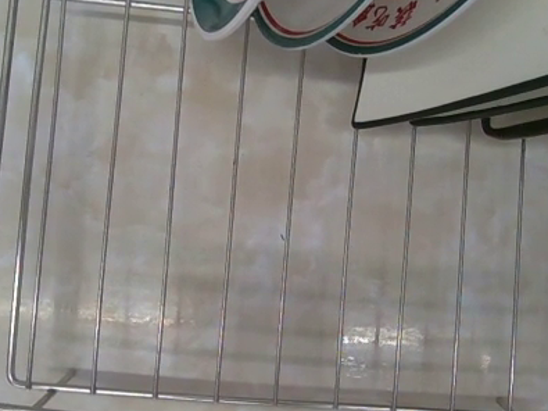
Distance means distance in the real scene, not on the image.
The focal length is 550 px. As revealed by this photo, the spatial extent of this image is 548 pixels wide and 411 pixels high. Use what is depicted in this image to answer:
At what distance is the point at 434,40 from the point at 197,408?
21.7 cm

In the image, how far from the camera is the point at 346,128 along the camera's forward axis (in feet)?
1.00

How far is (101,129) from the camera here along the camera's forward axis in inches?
11.95

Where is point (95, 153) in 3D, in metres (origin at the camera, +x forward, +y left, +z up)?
(0.302, 0.096, 0.028)

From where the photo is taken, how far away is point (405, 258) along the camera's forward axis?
29.6 centimetres

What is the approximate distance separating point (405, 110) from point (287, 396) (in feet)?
0.53

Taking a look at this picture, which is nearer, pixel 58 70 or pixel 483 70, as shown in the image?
pixel 483 70

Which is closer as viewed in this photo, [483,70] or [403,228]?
[483,70]

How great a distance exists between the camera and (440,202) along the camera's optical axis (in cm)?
30.2

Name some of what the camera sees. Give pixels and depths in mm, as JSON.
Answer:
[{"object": "dish rack", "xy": [275, 401], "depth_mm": 287}]

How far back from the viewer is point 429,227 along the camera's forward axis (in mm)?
301

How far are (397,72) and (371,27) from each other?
0.02 m

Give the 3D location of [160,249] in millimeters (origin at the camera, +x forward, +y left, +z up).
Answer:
(297, 61, -24)

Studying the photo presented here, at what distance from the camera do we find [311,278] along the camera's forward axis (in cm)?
29.7

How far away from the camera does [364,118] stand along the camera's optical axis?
0.27 m

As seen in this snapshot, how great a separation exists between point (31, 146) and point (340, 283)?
0.597ft

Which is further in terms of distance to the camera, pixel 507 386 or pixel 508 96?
pixel 507 386

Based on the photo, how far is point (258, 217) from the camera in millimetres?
300
